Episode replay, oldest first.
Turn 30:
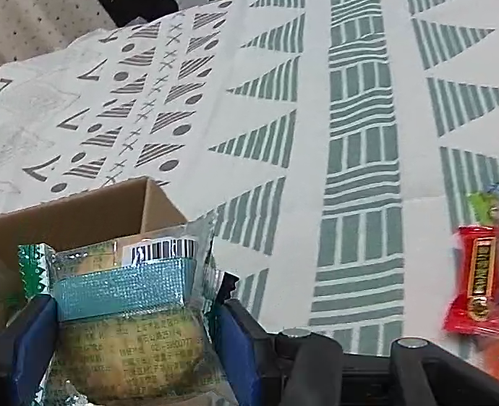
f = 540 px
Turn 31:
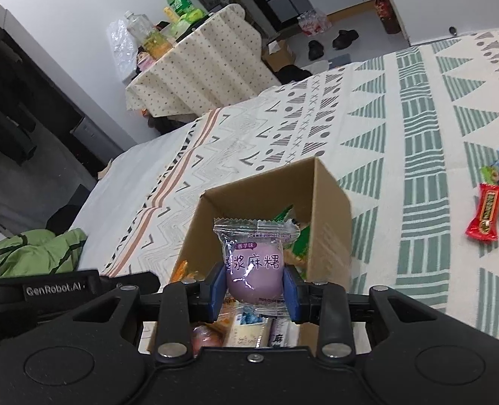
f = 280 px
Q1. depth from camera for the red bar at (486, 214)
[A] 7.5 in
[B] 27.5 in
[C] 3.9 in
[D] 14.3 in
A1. [A] 7.5 in

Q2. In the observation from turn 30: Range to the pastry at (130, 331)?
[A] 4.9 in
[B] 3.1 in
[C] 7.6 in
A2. [A] 4.9 in

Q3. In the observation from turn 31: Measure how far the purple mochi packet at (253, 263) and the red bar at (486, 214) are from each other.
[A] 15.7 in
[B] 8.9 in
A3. [B] 8.9 in

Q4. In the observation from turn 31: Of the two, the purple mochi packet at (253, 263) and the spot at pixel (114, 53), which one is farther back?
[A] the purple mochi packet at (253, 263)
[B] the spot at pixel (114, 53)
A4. [B] the spot at pixel (114, 53)

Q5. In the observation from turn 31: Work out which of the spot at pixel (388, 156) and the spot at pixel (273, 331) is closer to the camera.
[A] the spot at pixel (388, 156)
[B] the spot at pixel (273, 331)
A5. [B] the spot at pixel (273, 331)

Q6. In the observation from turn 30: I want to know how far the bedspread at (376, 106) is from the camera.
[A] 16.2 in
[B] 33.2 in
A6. [A] 16.2 in

